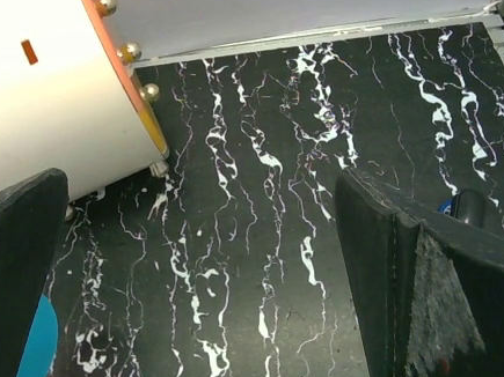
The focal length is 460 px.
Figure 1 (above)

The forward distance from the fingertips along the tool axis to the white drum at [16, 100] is seventeen centimetres.
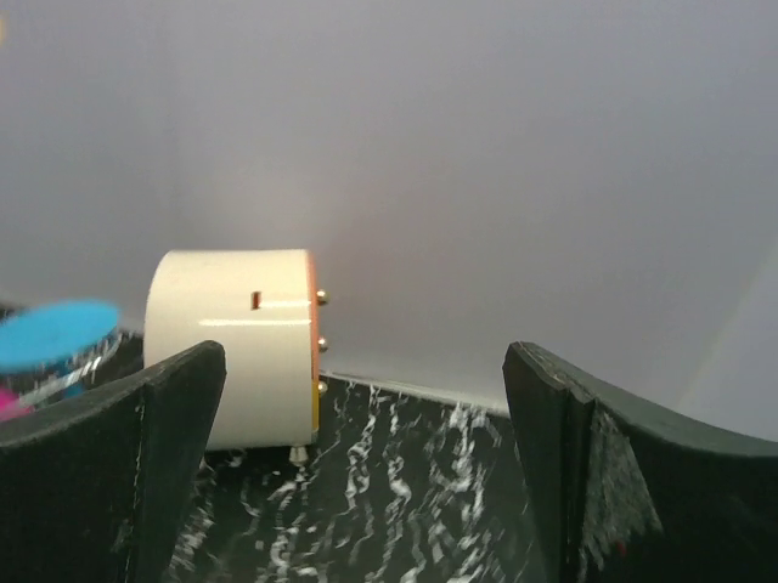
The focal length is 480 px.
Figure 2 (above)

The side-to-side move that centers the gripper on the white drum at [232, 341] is fifteen centimetres to the left.
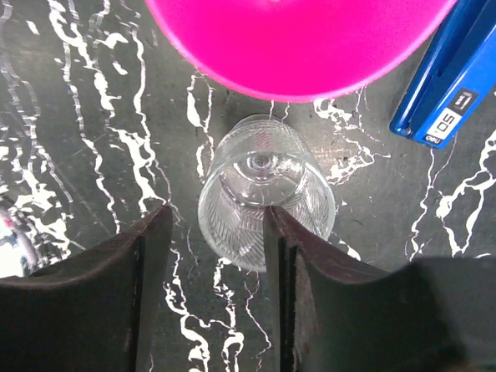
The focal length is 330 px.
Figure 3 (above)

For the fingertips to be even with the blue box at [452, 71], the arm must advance ten centimetres.
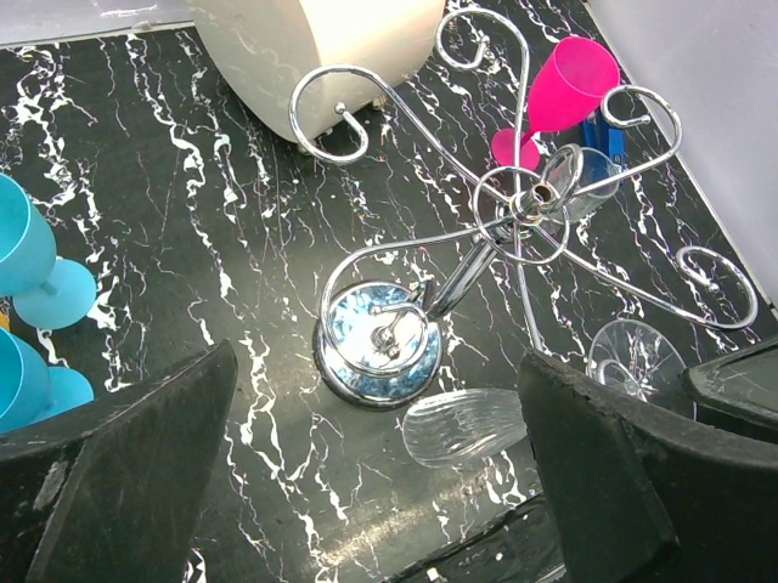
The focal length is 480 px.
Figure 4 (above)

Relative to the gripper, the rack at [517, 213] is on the right.
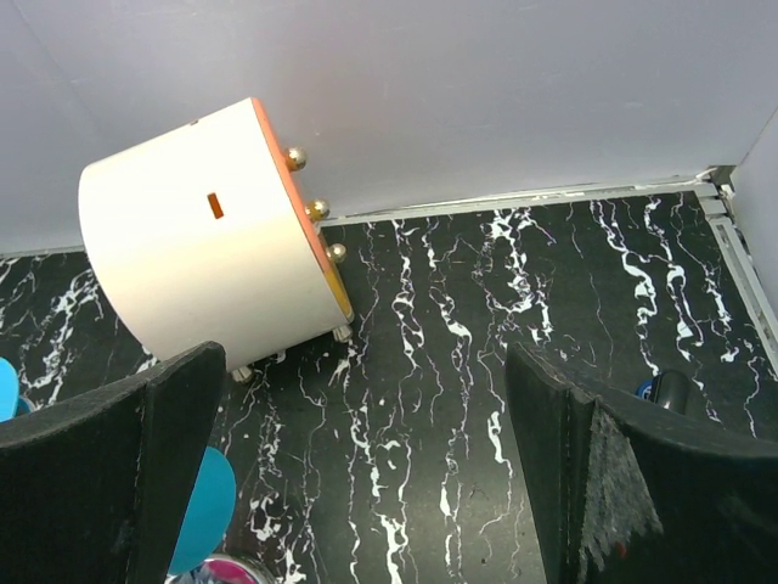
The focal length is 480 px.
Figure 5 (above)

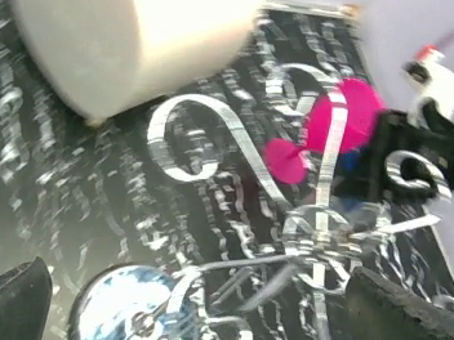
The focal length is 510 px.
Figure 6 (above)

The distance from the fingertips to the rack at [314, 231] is seventeen centimetres.
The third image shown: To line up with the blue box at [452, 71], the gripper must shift right.
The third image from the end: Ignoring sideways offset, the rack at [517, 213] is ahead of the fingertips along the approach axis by ten centimetres.
